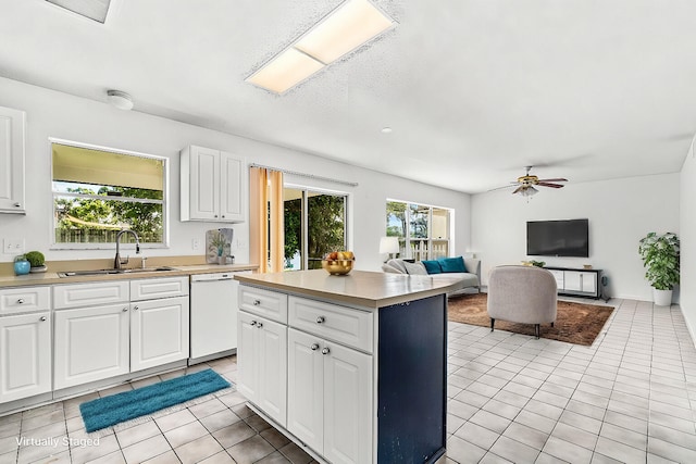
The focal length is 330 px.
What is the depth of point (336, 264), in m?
2.35
